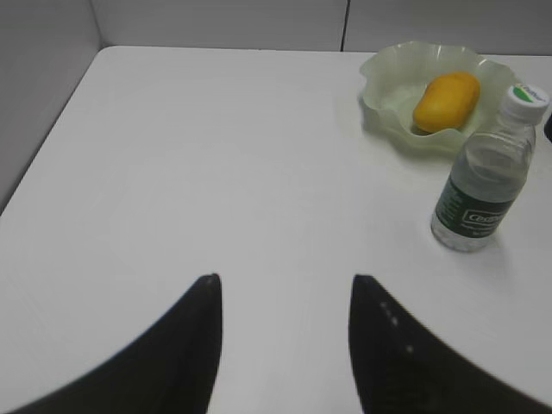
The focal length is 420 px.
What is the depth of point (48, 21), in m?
0.541
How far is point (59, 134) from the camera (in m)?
0.545
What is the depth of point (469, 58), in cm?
60.6
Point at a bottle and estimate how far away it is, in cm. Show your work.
Location: (483, 181)
Edge pixels: (451, 248), (532, 87)
Span in the image = √((532 - 451)² + (248 - 87)²) = 180 px
Physical span ≈ 17.0 cm
Distance = focal length × physical span / span in the image = 420 × 17.0 / 180 = 39.7 cm
